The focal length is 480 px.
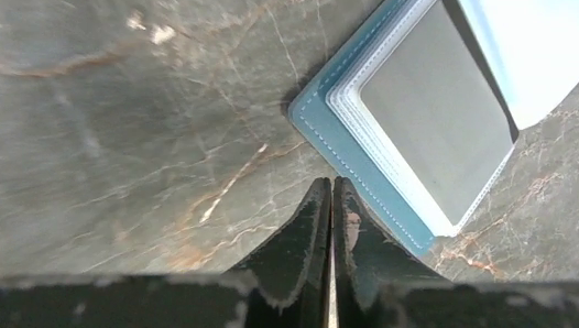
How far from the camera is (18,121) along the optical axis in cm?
12.5

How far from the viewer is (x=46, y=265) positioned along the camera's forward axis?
0.467 ft

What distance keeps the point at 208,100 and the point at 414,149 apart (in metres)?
0.077

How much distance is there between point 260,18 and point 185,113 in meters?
0.037

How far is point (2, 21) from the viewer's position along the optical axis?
4.55 inches

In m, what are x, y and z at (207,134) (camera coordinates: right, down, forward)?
(-0.025, -0.009, 0.150)

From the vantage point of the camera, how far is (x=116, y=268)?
0.501ft

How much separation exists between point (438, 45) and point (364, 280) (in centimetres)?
11.3

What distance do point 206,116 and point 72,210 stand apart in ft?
0.148

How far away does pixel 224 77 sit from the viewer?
0.478 feet

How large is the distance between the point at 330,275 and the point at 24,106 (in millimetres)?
87

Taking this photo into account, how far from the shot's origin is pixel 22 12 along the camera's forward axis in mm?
117

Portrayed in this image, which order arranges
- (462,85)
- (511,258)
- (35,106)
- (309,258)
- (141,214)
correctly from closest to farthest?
(309,258), (35,106), (141,214), (462,85), (511,258)

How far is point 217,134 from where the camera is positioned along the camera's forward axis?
152mm

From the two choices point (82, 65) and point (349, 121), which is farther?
point (349, 121)

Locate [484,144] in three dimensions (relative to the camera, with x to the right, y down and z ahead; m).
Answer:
(0.082, -0.008, 0.193)

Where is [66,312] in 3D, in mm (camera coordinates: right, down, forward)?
(-15, 10, 35)

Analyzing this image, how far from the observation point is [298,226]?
0.346 ft

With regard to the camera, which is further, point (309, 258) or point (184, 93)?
point (184, 93)

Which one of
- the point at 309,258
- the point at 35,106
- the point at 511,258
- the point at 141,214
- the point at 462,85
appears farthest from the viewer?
the point at 511,258

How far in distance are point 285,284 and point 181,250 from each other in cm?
9.2

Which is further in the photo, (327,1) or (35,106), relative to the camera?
(327,1)

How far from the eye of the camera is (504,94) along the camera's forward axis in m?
0.191
